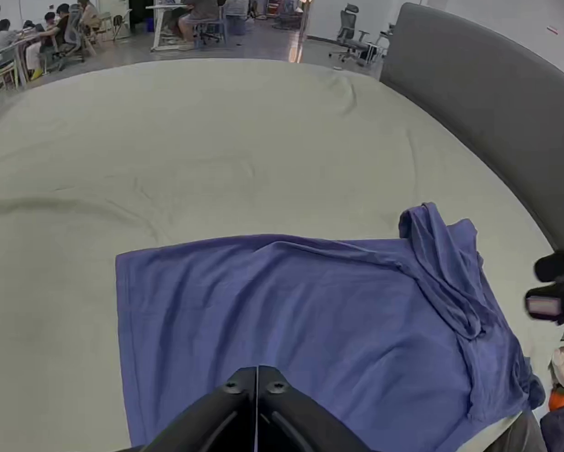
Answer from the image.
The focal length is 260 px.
From this vantage point, how far off is the spot at pixel (389,276)? I need it in mm. Number only.
338
At what distance from the camera does the spot at pixel (477,271) appear? I need it in mm. Number only.
361
I want the one farther from the camera, the spot at pixel (348,404) or the spot at pixel (417,237).
spot at pixel (417,237)
What is the direct line distance between the spot at pixel (353,113) and the spot at pixel (477,271)? I need it in mm. Number only.
580
Find which of the spot at pixel (330,350) and the spot at pixel (48,140) lies farther from the camera.
spot at pixel (48,140)
depth from camera for the spot at pixel (353,113)
I need it in mm. Number only.
752
